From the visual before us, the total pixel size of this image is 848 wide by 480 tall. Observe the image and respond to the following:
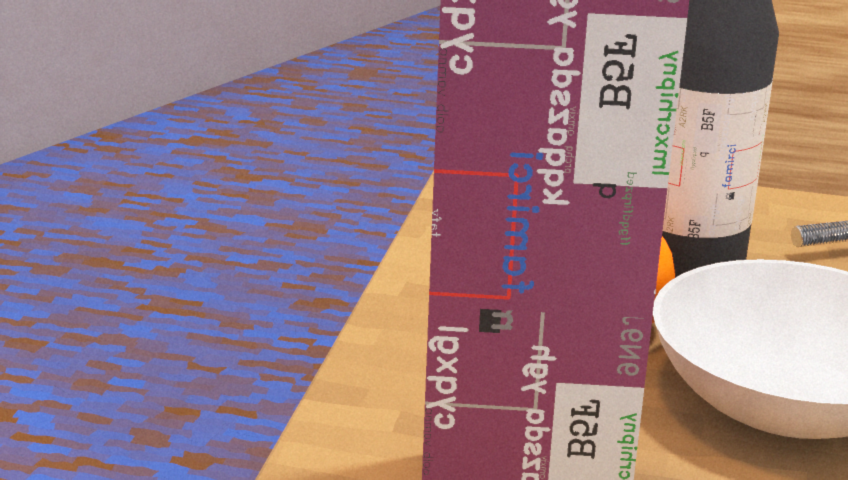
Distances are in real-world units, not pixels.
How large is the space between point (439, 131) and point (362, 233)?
2.406m

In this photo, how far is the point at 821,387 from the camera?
0.650 m

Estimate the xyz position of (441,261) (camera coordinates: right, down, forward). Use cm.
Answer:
(0.6, 0.7, 47.8)

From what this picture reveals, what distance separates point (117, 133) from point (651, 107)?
296.3cm

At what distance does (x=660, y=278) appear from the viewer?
2.187 feet

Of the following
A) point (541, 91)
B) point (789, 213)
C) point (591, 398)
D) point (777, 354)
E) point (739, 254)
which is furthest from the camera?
point (789, 213)

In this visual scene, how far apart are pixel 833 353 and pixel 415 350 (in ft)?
0.643

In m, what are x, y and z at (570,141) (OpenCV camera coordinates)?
(0.047, -0.031, 0.457)

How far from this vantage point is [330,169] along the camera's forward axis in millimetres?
3151

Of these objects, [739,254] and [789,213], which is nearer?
[739,254]

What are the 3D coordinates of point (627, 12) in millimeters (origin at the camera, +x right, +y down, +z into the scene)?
(62, -70, 438)

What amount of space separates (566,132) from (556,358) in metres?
0.083

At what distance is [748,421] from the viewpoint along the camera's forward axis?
601 millimetres

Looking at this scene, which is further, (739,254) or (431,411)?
(739,254)

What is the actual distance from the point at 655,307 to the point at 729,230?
0.090m

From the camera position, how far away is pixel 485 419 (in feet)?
1.652

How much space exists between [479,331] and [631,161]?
0.261 feet

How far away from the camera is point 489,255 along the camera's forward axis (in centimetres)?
47.6

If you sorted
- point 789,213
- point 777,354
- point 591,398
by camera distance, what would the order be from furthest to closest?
point 789,213, point 777,354, point 591,398

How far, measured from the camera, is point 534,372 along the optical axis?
0.494 m

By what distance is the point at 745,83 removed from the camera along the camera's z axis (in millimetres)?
673

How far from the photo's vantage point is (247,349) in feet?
7.975
